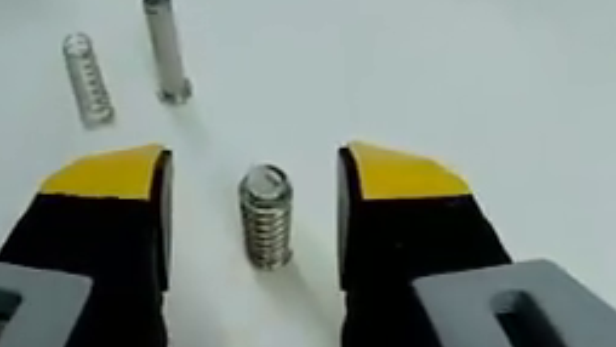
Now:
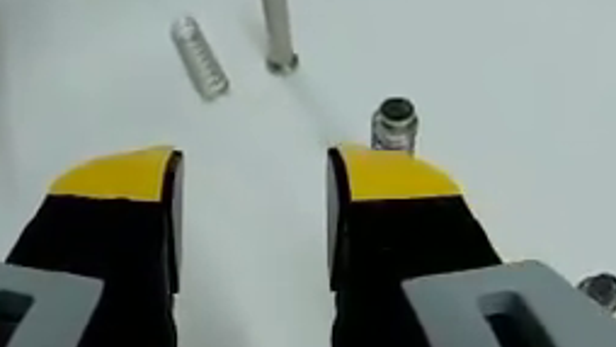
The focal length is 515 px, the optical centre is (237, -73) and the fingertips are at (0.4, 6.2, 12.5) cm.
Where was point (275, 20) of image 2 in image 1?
[163, 49]
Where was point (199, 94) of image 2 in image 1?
[82, 121]
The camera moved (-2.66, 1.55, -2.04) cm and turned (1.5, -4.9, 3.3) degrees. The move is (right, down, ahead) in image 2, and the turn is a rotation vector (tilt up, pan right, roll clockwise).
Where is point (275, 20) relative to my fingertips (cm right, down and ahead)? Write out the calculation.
Match in image 1: (163, 49)
Lens distortion: small
Without the rotation = (163, 49) rotated by (-1.5, 4.9, -3.3) degrees = (215, 65)
Parallax in x = 215 - 275 = -60 px
Pixels from centre = 215 - 237 = -22 px
Depth = (focal length · move right - pixels from centre · move ahead) / parallax = (515 · (-2.66) - (-22) · (-2.04)) / (-60) = (-1369.9 - 44.88) / (-60) = -1414.78 / (-60) = 23.6 cm
Right of the camera = (x - centre x) · depth / focal length = (275 - 237) · 23.6 / 515 = 1.7 cm
Down from the camera = (y - centre y) · depth / focal length = (20 - (-73)) · 23.6 / 515 = 4.3 cm
Offset = (right, down, depth) - fingertips = (1.7, 4.3, 23.6) - (0.4, 6.2, 12.5) = (1.3, -1.9, 11.1) cm
Would the fingertips close on that exact spot? no
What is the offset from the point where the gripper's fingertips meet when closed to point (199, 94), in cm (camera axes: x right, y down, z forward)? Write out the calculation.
Match in image 1: (82, 121)
Lens distortion: too large to triangulate
Depth ≈ 25.0 cm
Right of the camera ≈ -1.9 cm
Down from the camera ≈ 8.5 cm
Offset = (right, down, depth) - fingertips = (-1.9, 8.5, 25.0) - (0.4, 6.2, 12.5) = (-2.3, 2.3, 12.5) cm
Would the fingertips close on that exact spot? no
